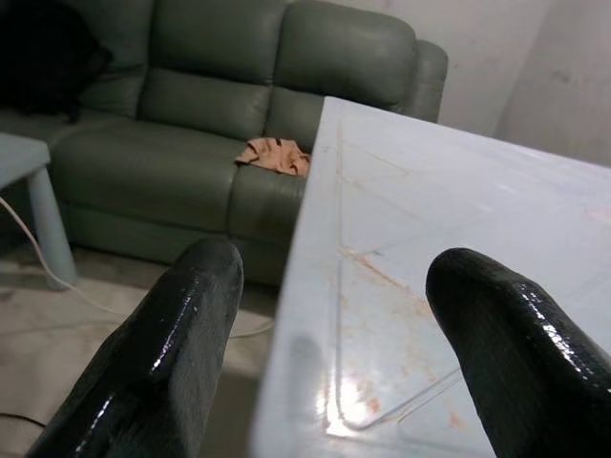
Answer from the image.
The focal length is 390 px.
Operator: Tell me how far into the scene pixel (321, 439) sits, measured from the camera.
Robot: Looks like 15.9 centimetres.
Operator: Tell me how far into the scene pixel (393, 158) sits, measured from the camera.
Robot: Looks like 55.2 centimetres.
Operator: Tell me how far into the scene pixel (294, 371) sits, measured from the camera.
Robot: Looks like 18.8 centimetres.
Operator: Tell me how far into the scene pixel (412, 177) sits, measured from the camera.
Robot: Looks like 49.3 centimetres.
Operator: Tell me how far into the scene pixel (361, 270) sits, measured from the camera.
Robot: Looks like 27.7 centimetres.
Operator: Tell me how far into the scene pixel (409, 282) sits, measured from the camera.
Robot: Looks like 27.5 centimetres.
